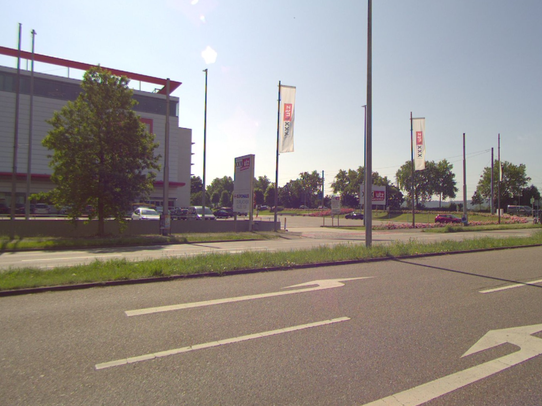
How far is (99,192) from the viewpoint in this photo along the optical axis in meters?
23.5

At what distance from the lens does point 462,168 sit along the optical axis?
136ft

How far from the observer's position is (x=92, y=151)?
24490 millimetres

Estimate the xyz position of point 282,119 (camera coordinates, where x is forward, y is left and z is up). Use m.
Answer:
(30.40, -0.92, 6.25)

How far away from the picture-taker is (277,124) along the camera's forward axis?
30.2 metres

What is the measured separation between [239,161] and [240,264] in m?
22.9

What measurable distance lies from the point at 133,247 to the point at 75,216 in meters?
10.5

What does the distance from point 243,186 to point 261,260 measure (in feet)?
70.3

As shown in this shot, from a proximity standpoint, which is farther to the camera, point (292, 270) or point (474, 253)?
point (474, 253)

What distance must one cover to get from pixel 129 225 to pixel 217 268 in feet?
83.0

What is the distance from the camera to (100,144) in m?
22.8

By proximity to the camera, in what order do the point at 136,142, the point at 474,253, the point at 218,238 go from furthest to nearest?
the point at 136,142 → the point at 218,238 → the point at 474,253

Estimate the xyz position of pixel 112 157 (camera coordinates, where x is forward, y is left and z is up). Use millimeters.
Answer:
(23905, 9430, 2644)

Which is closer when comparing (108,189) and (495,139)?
(108,189)

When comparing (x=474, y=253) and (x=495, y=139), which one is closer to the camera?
(x=474, y=253)

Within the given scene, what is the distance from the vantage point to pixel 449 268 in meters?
8.63

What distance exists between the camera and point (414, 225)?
1411 inches

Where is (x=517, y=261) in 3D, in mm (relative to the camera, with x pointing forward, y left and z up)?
(9828, -6456, -1464)

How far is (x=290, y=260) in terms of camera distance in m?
8.97

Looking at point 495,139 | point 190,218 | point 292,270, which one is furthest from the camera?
point 495,139

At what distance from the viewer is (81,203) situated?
24603 millimetres

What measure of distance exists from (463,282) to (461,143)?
39.3 metres

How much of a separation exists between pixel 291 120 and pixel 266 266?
23120 mm
